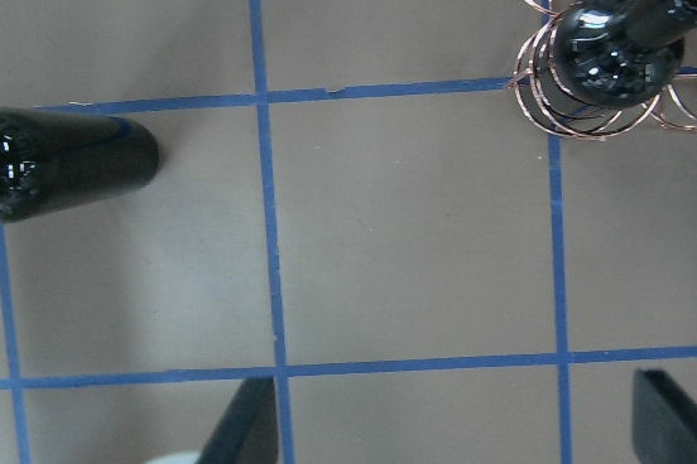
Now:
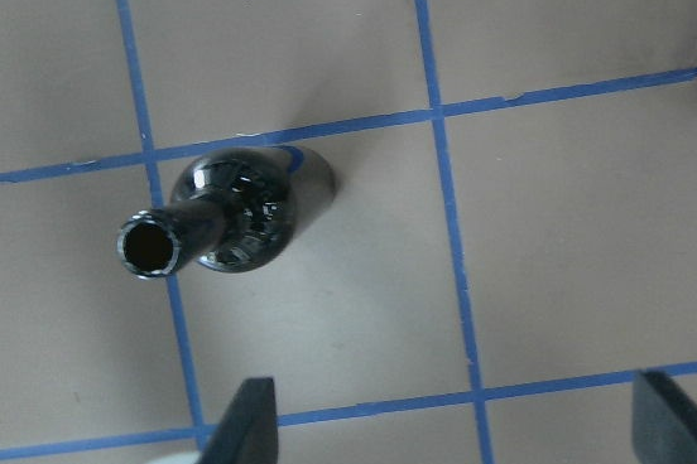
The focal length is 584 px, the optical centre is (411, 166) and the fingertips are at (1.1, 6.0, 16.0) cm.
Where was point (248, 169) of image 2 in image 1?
[15, 130]
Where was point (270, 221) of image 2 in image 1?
[27, 177]
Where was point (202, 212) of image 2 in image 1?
out of view
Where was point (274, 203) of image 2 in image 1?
[33, 162]
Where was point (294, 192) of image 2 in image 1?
[81, 158]
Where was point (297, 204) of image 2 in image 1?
[68, 167]
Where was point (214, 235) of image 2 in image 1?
out of view
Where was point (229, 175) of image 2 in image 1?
out of view
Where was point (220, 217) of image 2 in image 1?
out of view
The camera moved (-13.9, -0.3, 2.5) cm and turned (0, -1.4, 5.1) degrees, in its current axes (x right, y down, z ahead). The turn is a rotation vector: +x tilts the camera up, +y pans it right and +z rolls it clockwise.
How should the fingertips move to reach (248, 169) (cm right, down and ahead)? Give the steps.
Match in image 1: (15, 130)
Lens distortion: small
Corrected for the turn = (15, 130) rotated by (0, 1.4, -5.1) degrees = (34, 165)
Parallax in x = 34 - 248 = -214 px
Pixels from centre = 34 - 411 = -377 px
Depth = (focal length · move right - pixels from centre · move ahead) / parallax = (584 · (-13.9) - (-377) · 2.5) / (-214) = (-8117.6 - (-942.5)) / (-214) = -7175.1 / (-214) = 33.5 cm
Right of the camera = (x - centre x) · depth / focal length = (248 - 411) · 33.5 / 584 = -9.4 cm
Down from the camera = (y - centre y) · depth / focal length = (169 - 166) · 33.5 / 584 = 0.2 cm
From the fingertips = (right, down, depth) - fingertips = (-9.4, 0.2, 33.5) - (1.1, 6.0, 16.0) = (-10.5, -5.8, 17.5) cm
Is that point where the fingertips would close? no
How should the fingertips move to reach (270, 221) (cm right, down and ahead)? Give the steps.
Match in image 1: (27, 177)
Lens distortion: small
Corrected for the turn = (27, 177) rotated by (0, 1.4, -5.1) degrees = (50, 210)
Parallax in x = 50 - 270 = -220 px
Pixels from centre = 50 - 411 = -361 px
Depth = (focal length · move right - pixels from centre · move ahead) / parallax = (584 · (-13.9) - (-361) · 2.5) / (-220) = (-8117.6 - (-902.5)) / (-220) = -7215.1 / (-220) = 32.8 cm
Right of the camera = (x - centre x) · depth / focal length = (270 - 411) · 32.8 / 584 = -7.9 cm
Down from the camera = (y - centre y) · depth / focal length = (221 - 166) · 32.8 / 584 = 3.1 cm
From the fingertips = (right, down, depth) - fingertips = (-7.9, 3.1, 32.8) - (1.1, 6.0, 16.0) = (-9.0, -2.9, 16.8) cm
Is that point where the fingertips would close? no
